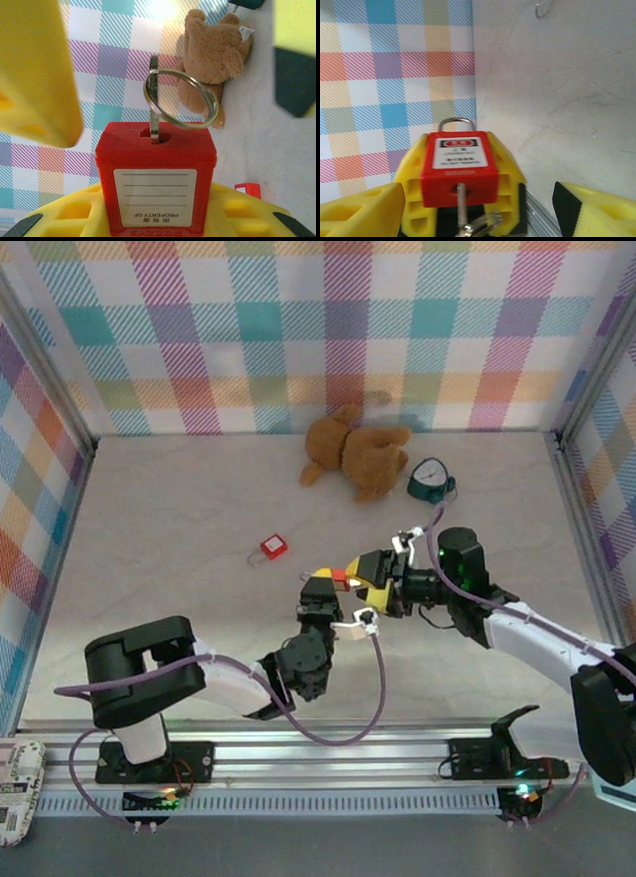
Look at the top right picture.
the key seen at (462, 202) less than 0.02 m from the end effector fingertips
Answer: yep
